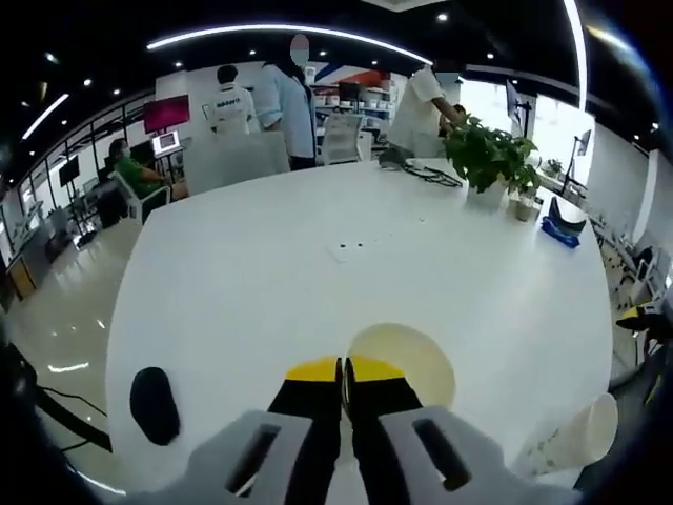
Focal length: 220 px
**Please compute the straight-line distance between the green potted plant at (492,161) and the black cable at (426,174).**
40.7 centimeters

